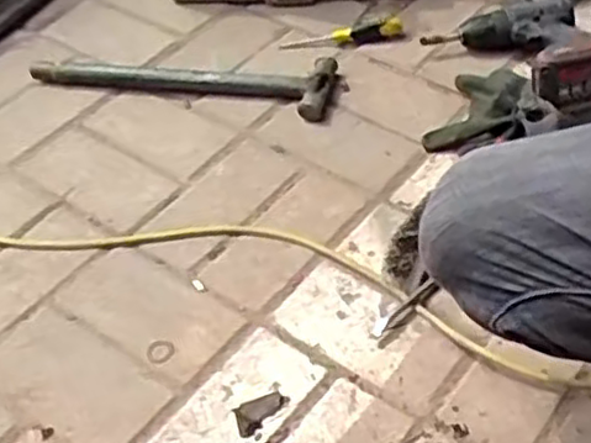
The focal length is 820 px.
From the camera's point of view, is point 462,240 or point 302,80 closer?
point 462,240

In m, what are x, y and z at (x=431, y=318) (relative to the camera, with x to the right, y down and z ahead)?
(0.132, 0.095, 0.783)

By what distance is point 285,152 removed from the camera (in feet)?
3.186

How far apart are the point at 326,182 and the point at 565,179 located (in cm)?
44.8

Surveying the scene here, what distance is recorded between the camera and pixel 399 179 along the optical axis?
91.2 cm

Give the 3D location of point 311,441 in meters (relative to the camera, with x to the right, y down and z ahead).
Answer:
(0.014, 0.194, 0.719)

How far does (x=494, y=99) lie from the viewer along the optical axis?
36.19 inches

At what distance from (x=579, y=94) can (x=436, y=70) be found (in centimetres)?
20.2

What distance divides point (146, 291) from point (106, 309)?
4.1cm

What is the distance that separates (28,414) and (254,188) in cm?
32.9

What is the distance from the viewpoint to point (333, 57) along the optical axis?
105.5 centimetres

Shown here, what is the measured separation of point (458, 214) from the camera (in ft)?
1.777

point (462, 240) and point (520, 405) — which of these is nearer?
point (462, 240)

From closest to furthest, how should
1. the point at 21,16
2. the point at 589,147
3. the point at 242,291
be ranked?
the point at 589,147, the point at 242,291, the point at 21,16

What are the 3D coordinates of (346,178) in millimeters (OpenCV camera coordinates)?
(58, -48, 924)

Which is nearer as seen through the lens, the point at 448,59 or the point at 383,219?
the point at 383,219

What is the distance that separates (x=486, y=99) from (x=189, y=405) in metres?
0.468

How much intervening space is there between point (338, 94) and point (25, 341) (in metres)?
0.447

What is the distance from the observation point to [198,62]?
1.088 meters

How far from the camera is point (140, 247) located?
91.7 cm

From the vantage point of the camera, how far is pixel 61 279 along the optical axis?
2.928 feet

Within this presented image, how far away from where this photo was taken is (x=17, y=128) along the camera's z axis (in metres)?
1.070

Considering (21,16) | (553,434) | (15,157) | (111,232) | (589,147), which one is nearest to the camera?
(589,147)
